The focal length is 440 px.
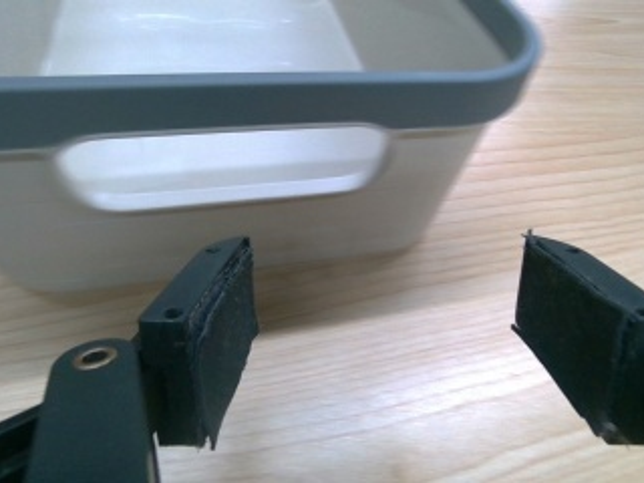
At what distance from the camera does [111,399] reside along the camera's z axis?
5.8 cm

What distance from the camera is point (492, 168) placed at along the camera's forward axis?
232 mm

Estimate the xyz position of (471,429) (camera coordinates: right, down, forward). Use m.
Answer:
(0.051, 0.064, 0.146)

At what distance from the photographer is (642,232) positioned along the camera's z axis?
214mm

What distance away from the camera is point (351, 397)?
0.149 m

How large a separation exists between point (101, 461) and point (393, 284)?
5.56 inches

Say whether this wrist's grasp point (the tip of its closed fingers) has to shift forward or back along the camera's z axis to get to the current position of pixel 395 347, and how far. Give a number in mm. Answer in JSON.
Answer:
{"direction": "forward", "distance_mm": 49}

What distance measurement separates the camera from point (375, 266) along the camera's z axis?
0.184 meters

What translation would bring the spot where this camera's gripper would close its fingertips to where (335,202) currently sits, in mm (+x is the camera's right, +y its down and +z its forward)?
(-10, -21, 35)

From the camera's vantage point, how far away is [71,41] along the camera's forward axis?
0.260 meters

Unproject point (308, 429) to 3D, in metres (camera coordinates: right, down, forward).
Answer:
(-0.004, 0.061, 0.142)

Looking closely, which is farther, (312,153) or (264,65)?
(264,65)

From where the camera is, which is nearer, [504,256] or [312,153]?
[504,256]

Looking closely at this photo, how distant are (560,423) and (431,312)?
0.059 m

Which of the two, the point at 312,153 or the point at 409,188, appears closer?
the point at 409,188

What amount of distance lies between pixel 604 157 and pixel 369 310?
0.606 feet

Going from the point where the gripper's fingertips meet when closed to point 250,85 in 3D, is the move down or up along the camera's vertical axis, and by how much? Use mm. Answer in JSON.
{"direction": "up", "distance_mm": 43}

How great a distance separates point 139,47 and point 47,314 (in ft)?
0.583

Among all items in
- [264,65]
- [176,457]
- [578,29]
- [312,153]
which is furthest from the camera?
[578,29]

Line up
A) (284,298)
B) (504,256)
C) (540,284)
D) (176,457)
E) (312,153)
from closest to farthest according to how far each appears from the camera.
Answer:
1. (540,284)
2. (176,457)
3. (284,298)
4. (504,256)
5. (312,153)

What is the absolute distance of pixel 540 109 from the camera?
27.2 cm

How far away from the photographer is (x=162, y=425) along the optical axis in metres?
0.072

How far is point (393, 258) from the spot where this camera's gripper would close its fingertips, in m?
0.076

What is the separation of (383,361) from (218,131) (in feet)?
0.326

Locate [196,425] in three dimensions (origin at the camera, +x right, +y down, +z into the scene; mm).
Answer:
(-20, 30, 71)

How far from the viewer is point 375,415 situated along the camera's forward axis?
0.480 feet
